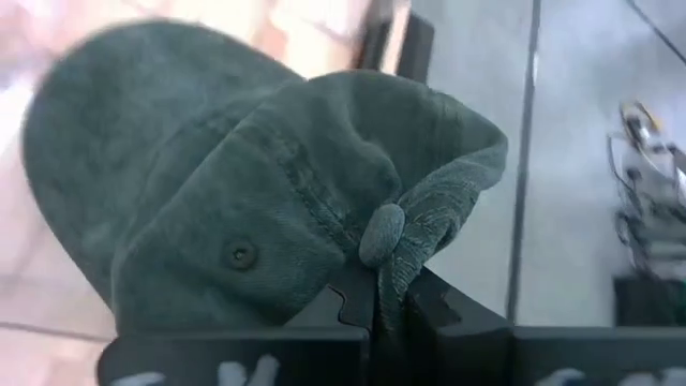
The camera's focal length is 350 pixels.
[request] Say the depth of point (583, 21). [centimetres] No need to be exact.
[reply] Point (583, 21) sits about 240 cm away.
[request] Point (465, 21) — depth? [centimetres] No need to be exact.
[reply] Looks like 180 cm.
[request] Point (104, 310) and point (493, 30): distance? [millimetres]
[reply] About 2176 mm apart.
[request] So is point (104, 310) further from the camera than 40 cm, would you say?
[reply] no
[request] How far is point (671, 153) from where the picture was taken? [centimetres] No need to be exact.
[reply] Close to 252 cm.
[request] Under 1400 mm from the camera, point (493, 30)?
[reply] no
